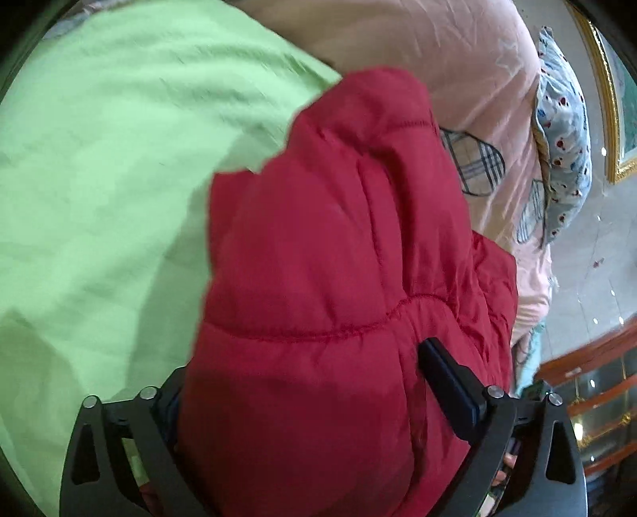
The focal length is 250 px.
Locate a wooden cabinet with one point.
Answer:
[597, 378]

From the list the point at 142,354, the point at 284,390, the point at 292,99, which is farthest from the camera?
the point at 292,99

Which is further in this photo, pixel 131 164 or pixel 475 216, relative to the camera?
pixel 475 216

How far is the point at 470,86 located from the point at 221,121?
0.358 metres

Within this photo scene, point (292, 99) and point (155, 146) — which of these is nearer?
point (155, 146)

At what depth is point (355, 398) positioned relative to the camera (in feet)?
0.261

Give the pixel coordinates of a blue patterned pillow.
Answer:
(565, 131)

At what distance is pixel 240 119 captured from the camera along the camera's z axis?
0.614ft

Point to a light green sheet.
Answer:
(100, 159)

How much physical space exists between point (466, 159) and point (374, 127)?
1.191 ft

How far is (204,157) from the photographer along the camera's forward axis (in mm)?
165

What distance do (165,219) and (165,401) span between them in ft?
0.402

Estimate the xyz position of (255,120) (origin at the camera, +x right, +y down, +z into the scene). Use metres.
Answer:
(-0.058, -0.133, 0.194)

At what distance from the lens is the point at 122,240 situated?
12.5 cm

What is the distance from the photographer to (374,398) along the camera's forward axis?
8.2 cm

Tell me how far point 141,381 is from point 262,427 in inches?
3.86

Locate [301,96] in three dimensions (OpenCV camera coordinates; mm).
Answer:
(-19, -189, 231)

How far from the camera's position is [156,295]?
133mm

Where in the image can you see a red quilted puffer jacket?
(327, 278)

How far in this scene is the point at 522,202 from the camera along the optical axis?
1.442ft

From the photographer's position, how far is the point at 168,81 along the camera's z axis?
156 millimetres
